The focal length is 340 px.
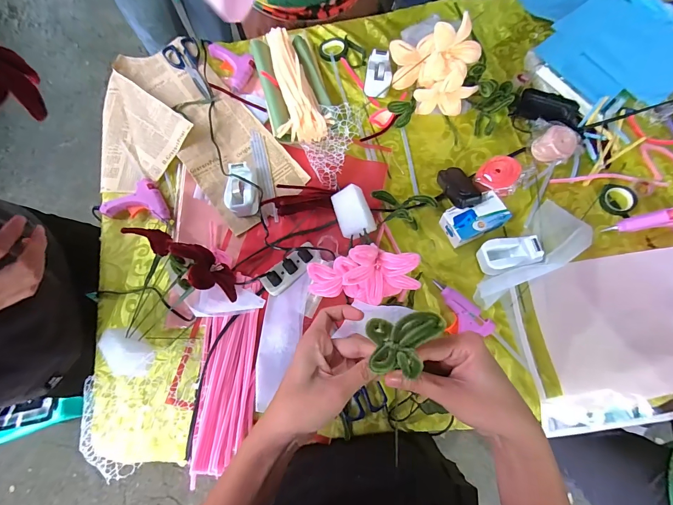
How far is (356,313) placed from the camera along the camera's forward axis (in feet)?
1.078

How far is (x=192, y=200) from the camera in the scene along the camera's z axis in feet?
2.166

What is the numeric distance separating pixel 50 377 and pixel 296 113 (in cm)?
60.2

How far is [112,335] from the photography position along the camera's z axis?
53.9cm

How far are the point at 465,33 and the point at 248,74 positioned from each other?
1.487ft

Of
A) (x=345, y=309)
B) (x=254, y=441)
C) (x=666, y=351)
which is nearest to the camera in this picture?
(x=254, y=441)

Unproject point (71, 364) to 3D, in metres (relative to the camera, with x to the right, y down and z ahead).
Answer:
(-0.436, 0.184, 0.553)

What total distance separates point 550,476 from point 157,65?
972 mm

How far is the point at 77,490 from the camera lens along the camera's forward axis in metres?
1.180

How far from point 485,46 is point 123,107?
2.656 feet

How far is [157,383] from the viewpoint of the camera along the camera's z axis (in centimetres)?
55.7

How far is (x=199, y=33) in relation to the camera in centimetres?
136.0

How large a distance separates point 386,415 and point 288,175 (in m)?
0.467

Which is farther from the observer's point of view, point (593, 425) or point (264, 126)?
point (264, 126)

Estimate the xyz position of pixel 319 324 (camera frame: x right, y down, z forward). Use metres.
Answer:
(-0.016, 0.068, 0.320)

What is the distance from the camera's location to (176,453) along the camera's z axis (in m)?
0.531

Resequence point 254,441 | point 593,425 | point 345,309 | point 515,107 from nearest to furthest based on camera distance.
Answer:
point 254,441, point 345,309, point 593,425, point 515,107

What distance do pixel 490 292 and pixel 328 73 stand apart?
1.882 ft

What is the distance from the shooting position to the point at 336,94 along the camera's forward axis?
0.734 metres

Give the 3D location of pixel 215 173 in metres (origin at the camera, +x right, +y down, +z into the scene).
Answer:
(-0.245, -0.159, 0.680)

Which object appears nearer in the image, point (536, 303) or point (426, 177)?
point (536, 303)

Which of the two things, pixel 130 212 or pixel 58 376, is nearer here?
pixel 58 376

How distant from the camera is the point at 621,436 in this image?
75.8 centimetres
